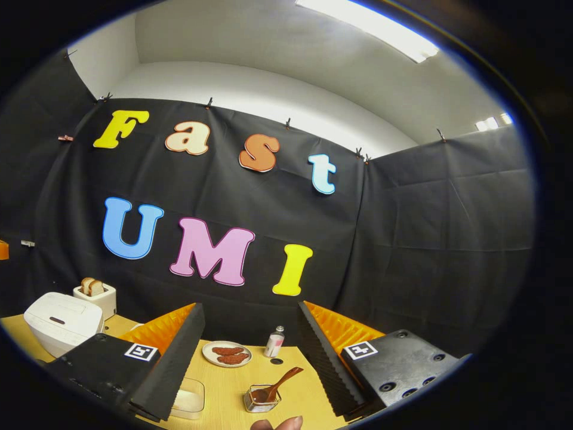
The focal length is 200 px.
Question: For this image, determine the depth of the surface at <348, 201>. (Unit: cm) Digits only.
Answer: 113.3

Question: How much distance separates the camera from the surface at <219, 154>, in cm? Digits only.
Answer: 88.9

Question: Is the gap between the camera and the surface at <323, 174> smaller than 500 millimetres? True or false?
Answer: False

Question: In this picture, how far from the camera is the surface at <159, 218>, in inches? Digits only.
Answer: 29.3

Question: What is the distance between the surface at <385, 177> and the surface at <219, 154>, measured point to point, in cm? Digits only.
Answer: 100.3

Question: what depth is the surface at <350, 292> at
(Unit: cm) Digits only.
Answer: 98.7

